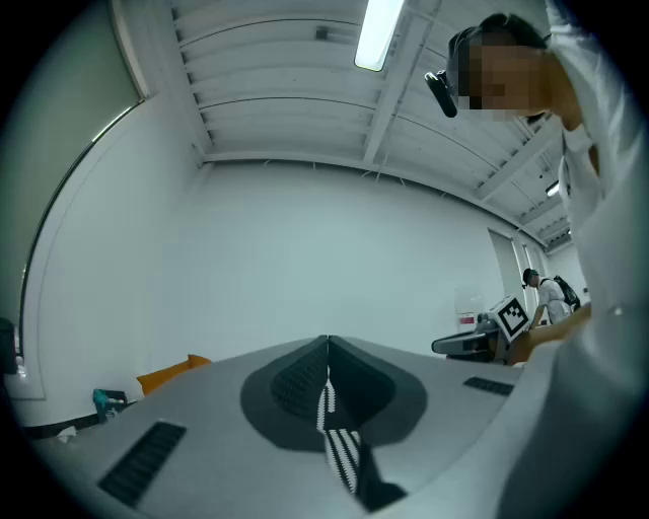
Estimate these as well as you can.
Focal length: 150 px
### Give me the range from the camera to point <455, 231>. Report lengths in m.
around 1.466 meters

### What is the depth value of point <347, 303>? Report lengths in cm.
around 109.3 centimeters

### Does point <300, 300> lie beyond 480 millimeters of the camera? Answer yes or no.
yes

